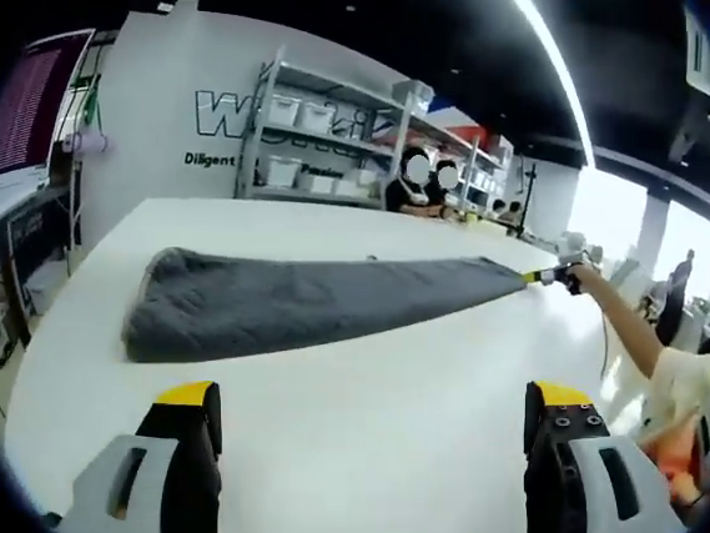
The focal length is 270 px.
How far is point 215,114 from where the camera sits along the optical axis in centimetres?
190.7

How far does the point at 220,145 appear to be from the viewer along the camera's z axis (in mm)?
2068

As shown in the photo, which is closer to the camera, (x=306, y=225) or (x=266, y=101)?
(x=306, y=225)

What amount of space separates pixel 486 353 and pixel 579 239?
142.19 inches

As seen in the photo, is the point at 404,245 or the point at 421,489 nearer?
the point at 421,489

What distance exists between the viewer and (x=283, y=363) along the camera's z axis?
0.203 m

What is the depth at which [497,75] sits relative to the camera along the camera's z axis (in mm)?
2467

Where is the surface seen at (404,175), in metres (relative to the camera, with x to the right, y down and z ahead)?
(0.359, -0.670, 1.842)

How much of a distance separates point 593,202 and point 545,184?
1.168 m

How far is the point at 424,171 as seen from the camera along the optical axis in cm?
179.6

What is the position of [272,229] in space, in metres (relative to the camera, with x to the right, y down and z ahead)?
(-0.198, -0.090, 0.612)

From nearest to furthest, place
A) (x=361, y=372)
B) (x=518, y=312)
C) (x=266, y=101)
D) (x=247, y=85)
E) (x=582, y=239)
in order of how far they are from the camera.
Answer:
(x=361, y=372) → (x=518, y=312) → (x=266, y=101) → (x=247, y=85) → (x=582, y=239)

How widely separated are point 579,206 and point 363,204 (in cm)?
460.3

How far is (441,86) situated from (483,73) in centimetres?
75.6

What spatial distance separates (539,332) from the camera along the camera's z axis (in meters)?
0.334

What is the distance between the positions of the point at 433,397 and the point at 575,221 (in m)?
5.794

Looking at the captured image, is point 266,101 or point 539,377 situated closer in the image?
point 539,377

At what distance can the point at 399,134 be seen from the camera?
2498 millimetres

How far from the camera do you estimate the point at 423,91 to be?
2486 millimetres

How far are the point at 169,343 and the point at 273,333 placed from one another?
0.100 meters

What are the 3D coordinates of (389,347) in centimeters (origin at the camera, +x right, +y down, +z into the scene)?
(3.4, 8.1, 25.4)

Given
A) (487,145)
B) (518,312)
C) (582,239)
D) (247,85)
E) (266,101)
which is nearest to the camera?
(518,312)

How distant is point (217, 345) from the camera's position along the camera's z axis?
19.8 cm
